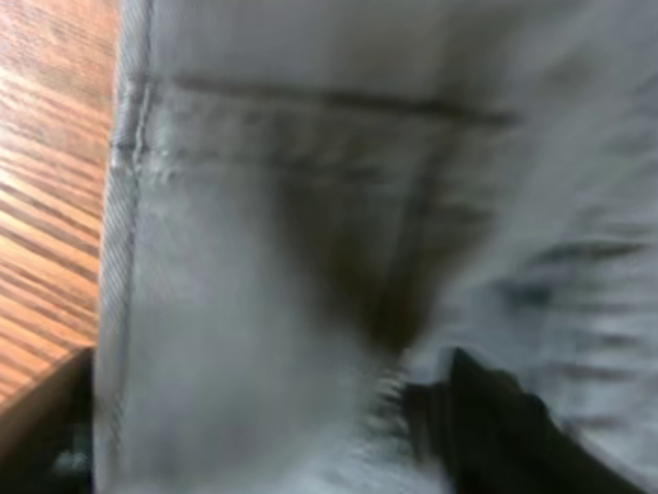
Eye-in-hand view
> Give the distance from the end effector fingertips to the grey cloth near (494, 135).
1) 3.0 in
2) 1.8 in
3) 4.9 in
1)
